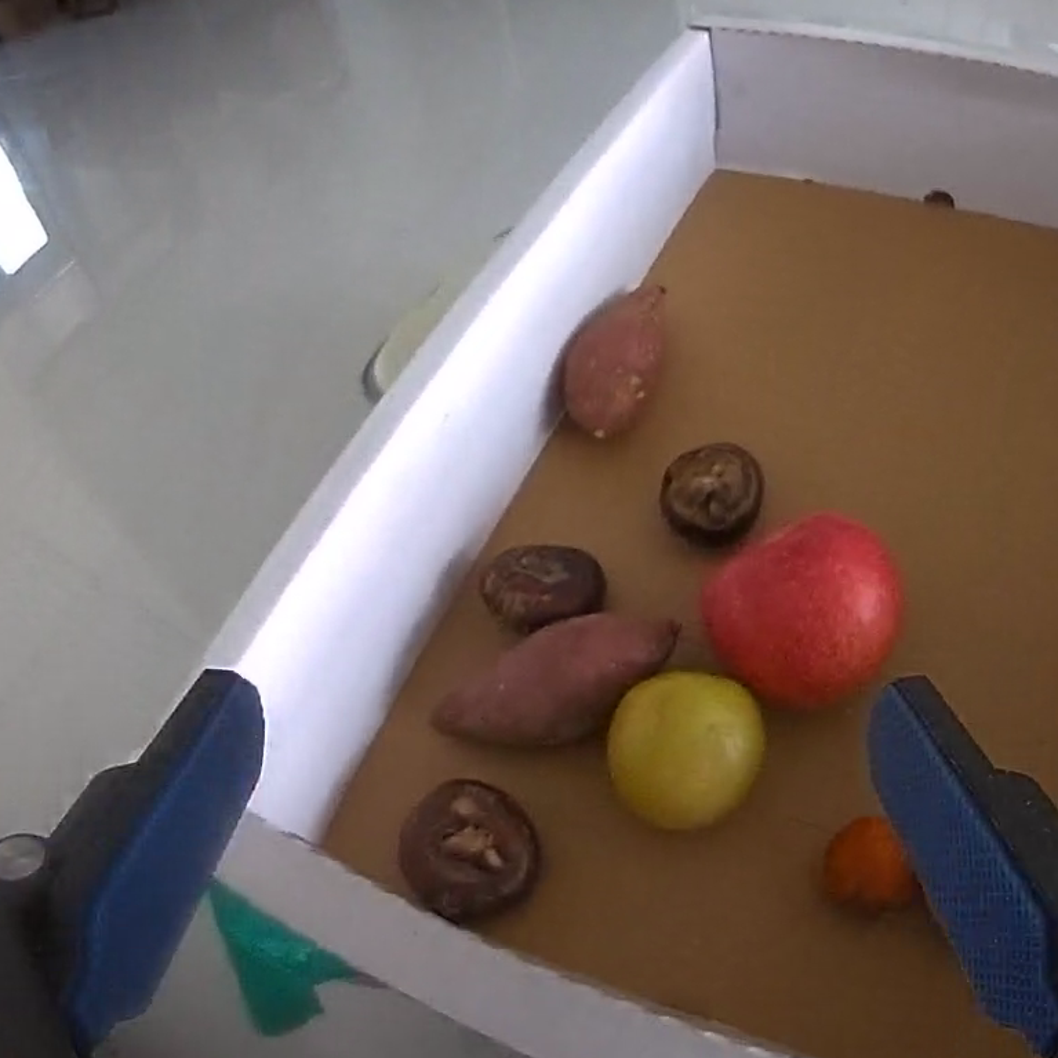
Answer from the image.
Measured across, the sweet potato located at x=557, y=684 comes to 4.0 cm.
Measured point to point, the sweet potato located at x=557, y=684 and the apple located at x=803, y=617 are 8.2 cm apart.
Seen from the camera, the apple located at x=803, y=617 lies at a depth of 25.2 cm.
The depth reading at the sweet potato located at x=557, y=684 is 27.3 cm.
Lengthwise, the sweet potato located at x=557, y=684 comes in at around 7.4 cm.
